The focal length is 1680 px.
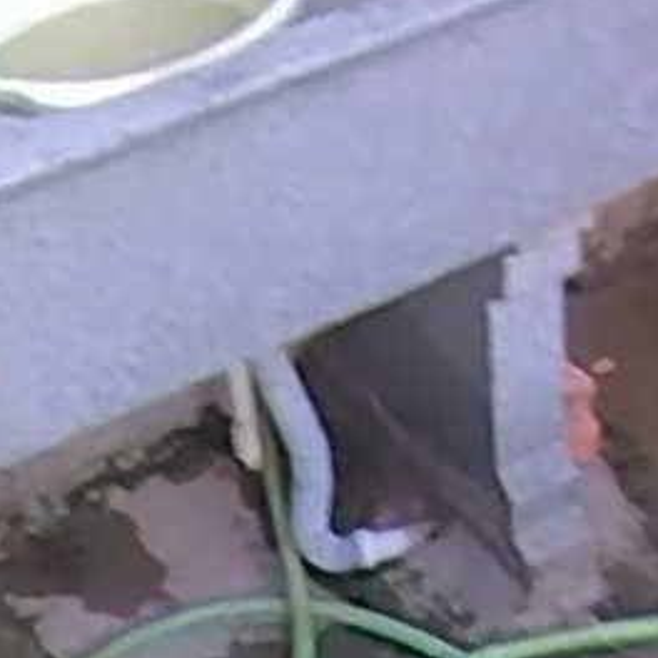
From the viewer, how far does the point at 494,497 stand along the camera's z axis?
1598mm

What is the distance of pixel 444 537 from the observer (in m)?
1.669

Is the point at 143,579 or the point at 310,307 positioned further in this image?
the point at 143,579

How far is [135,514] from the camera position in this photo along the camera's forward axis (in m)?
1.811

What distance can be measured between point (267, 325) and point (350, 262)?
7.2 cm

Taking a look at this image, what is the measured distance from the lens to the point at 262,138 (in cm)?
108.4

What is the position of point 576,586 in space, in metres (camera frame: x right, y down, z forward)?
(0.234, 0.244, 1.588)

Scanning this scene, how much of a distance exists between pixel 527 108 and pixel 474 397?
0.443m

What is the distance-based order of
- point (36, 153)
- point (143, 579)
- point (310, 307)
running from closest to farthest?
1. point (36, 153)
2. point (310, 307)
3. point (143, 579)

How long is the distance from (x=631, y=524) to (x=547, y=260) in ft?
1.266

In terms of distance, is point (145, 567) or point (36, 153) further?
point (145, 567)

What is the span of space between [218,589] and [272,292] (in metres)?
0.627

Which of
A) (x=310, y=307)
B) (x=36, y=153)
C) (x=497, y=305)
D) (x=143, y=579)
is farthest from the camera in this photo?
(x=143, y=579)

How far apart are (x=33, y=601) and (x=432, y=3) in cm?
89.1

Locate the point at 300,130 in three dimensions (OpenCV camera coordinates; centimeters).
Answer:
(-1.9, -13.0, 109.6)

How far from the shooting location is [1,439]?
112.4 cm

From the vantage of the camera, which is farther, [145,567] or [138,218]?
[145,567]

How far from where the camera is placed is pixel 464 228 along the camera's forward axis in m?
1.217

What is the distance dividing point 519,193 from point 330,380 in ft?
2.000

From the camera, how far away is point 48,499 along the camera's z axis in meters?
1.781

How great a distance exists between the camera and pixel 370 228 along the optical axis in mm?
1164

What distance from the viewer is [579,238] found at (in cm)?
138.2

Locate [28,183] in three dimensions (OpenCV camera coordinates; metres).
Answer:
(-0.180, -0.088, 1.003)
